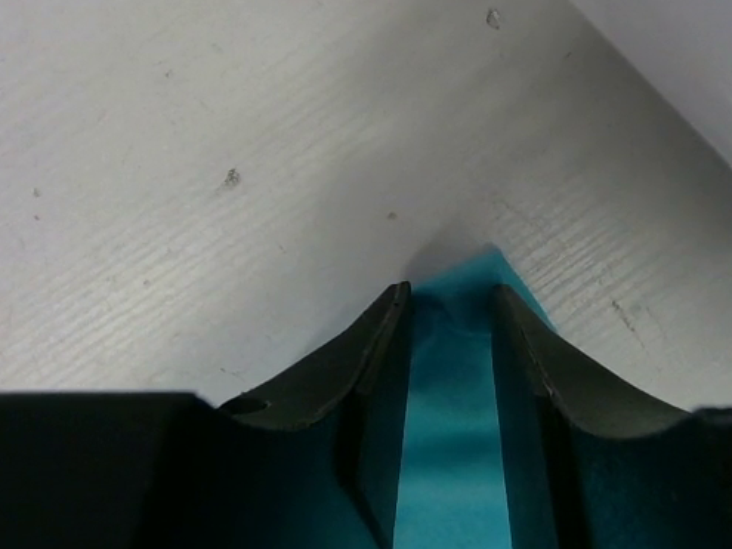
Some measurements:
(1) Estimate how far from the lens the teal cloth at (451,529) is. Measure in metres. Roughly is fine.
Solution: About 0.17 meters from the camera.
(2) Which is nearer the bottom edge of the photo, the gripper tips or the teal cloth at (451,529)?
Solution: The teal cloth at (451,529) is nearer the bottom of the photo than the gripper tips.
